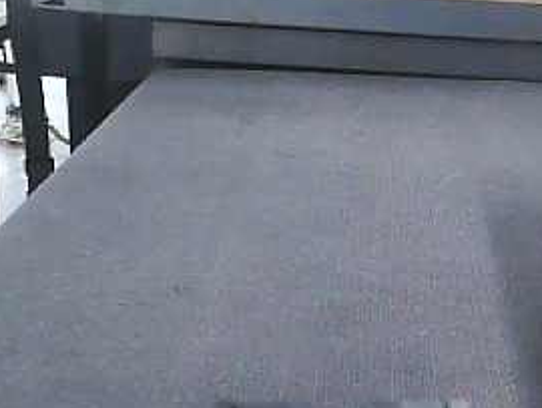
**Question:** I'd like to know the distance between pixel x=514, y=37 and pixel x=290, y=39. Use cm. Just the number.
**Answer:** 23.6

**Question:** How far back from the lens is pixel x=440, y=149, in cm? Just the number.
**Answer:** 79.6

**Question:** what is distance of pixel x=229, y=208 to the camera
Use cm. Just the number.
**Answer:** 66.5

